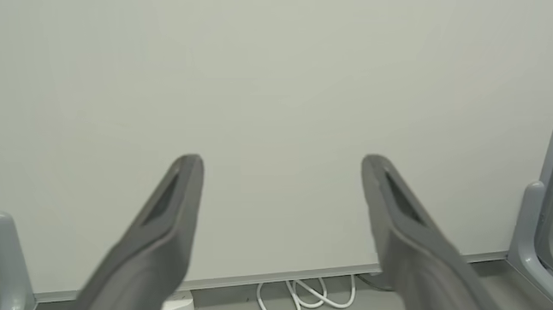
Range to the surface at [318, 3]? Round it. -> Roughly 24 in from the viewpoint.
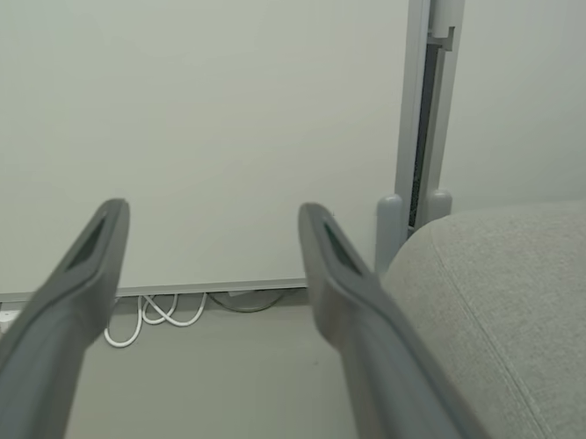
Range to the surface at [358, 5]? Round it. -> Roughly 24 in from the viewpoint.
